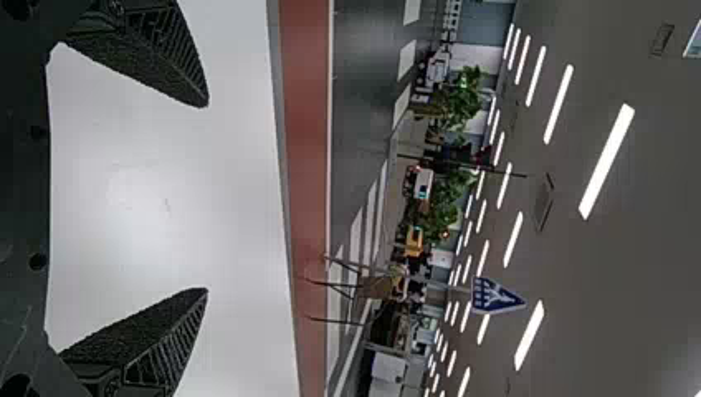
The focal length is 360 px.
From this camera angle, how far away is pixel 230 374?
1.625 ft

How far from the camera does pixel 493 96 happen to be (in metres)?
9.405

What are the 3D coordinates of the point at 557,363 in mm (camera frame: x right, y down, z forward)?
(2236, 1794, 3826)

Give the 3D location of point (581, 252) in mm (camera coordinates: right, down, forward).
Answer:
(2484, 596, 3830)

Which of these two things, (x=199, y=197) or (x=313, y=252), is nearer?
(x=199, y=197)

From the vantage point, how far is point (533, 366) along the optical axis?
444.2 cm

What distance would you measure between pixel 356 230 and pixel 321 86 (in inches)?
94.89

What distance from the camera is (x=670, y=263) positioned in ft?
8.278

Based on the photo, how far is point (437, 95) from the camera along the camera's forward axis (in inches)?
338.68

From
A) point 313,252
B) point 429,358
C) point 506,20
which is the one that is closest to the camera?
point 313,252

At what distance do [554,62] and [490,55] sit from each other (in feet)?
13.355

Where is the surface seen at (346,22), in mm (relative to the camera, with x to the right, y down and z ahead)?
(-41, -1550, 3160)

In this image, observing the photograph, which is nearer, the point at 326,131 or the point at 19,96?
the point at 19,96

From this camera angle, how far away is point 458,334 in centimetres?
833.1

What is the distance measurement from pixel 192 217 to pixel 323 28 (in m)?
2.709

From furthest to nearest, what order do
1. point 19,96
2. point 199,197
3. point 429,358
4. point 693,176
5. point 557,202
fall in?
point 429,358 → point 557,202 → point 693,176 → point 199,197 → point 19,96

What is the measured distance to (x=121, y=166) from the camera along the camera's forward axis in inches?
10.52

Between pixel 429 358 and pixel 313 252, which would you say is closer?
pixel 313 252

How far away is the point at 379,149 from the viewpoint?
5.436 m

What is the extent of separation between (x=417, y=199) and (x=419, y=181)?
0.454 m

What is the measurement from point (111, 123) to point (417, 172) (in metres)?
8.505

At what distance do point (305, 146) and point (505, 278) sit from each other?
5.017 m

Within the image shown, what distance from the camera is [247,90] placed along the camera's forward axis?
0.409 m
